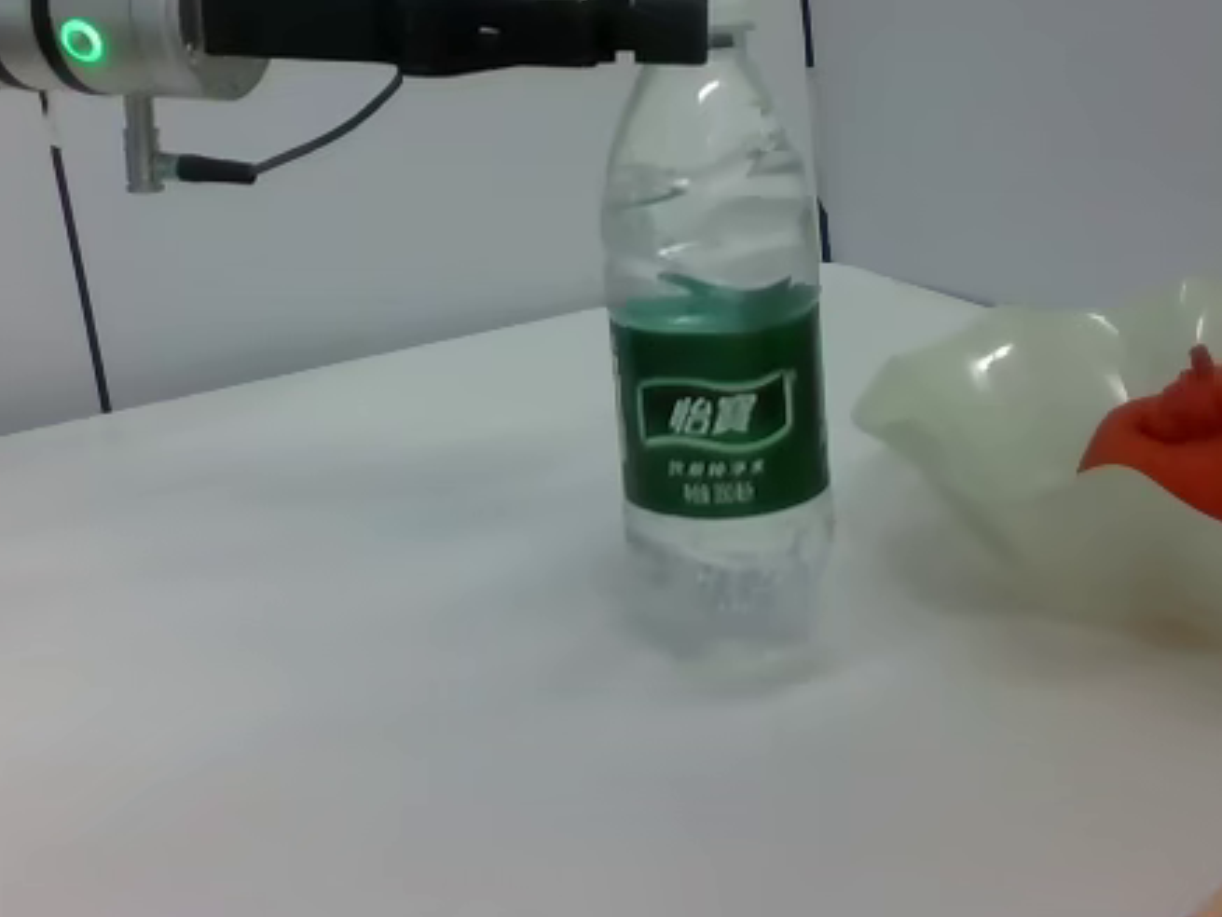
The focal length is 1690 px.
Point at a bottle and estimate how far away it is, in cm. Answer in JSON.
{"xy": [708, 216], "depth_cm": 45.2}
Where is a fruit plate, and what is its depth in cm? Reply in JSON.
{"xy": [994, 412], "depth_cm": 59.7}
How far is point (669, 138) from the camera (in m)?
0.456
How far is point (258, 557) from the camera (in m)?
0.616
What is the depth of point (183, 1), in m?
0.471
